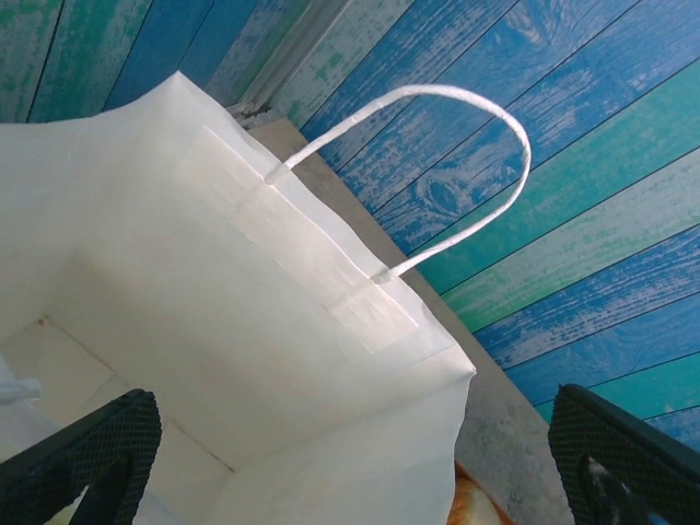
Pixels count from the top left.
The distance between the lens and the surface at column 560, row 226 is 0.639 m.
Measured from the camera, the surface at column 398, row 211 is 0.728 m away.
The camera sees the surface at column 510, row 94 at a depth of 0.582 m.
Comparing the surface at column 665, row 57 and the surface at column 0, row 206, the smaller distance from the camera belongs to the surface at column 0, row 206.
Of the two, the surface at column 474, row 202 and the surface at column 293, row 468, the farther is the surface at column 474, row 202.
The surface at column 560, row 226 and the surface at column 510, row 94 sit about 0.209 m from each other.
